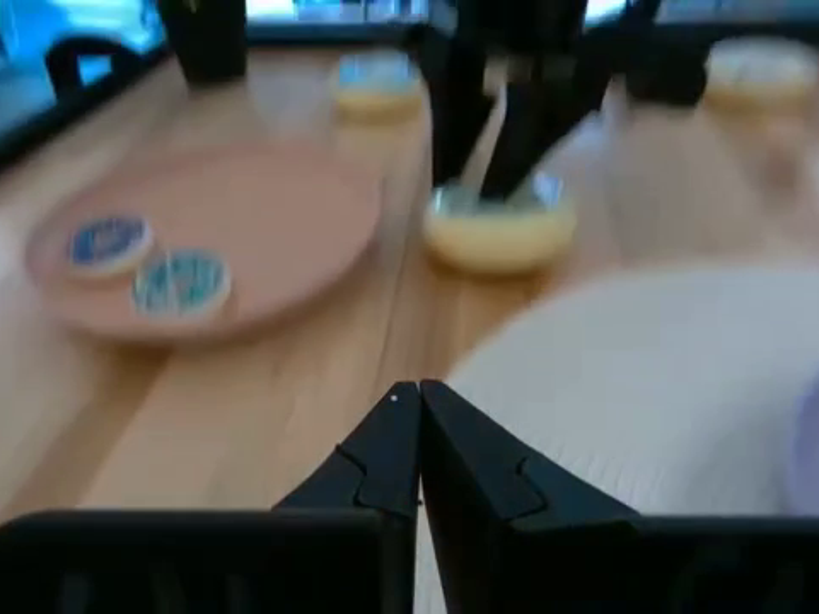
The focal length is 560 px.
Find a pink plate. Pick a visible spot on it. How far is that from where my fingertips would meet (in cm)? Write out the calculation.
Where the fingertips would meet: pixel (422, 409), depth ≈ 11.0 cm
Pink plate: pixel (267, 203), depth ≈ 36.3 cm
Ahead = object depth - fingertip depth = 36.3 - 11.0 = 25.3 cm
Right of the fingertips ≈ -7.8 cm
Down from the fingertips ≈ -9.1 cm
Total distance = sqrt(ahead^2 + right^2 + down^2) = sqrt(25.3^2 + (-7.8)^2 + (-9.1)^2) = 28.0 cm
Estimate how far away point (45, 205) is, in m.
0.392
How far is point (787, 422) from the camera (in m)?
0.213
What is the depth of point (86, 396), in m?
0.246
